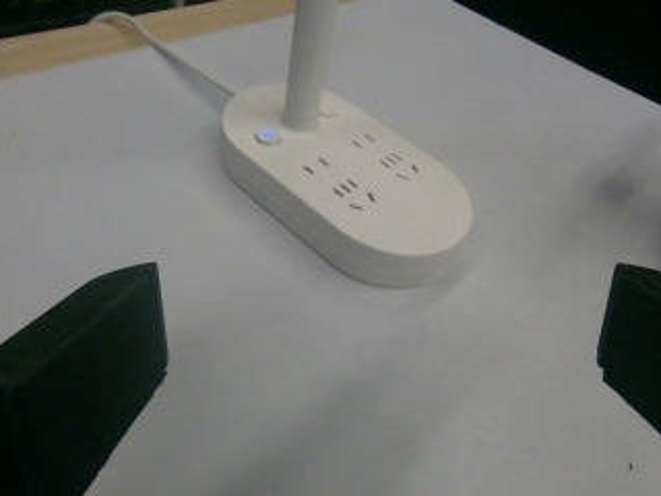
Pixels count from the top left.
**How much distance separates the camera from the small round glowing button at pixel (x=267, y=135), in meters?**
approximately 0.276 m

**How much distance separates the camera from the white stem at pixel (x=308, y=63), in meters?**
approximately 0.253 m

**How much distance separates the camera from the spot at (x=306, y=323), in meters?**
approximately 0.235 m

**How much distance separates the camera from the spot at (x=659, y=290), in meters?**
approximately 0.073 m

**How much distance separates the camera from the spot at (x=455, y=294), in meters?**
approximately 0.263 m

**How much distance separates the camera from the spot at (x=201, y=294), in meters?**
approximately 0.236 m

